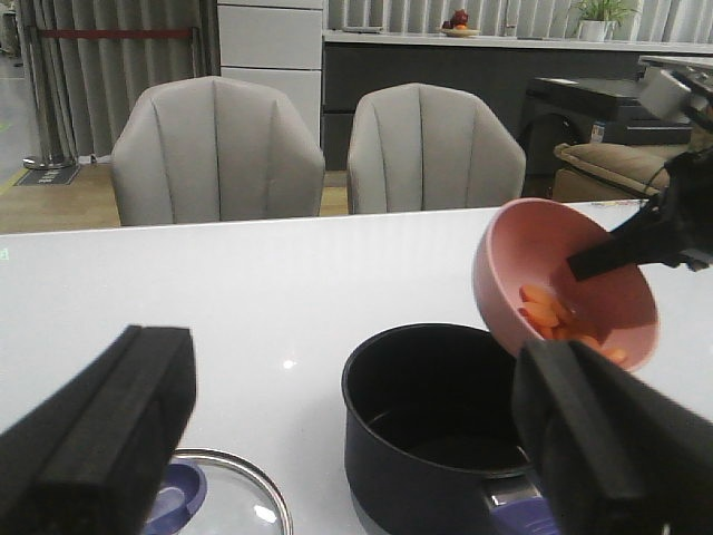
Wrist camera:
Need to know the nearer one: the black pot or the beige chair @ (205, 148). black pot
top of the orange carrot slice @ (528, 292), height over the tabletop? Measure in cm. 15.9
